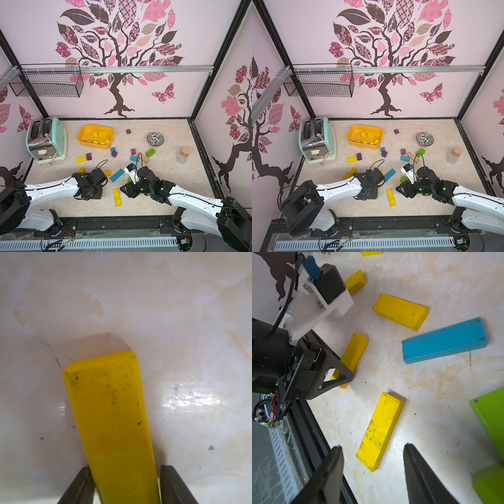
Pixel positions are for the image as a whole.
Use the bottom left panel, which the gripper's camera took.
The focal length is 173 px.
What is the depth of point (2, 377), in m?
0.078
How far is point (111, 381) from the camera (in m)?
0.067
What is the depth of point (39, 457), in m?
0.092
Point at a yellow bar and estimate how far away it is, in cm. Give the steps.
Pixel: (109, 419)
Edges: (85, 455), (151, 439)
Apparent size = √((151 - 85)² + (455 - 439)²) = 68 px
True size ≈ 2.9 cm
Distance = focal length × true size / apparent size = 173 × 2.9 / 68 = 7.4 cm
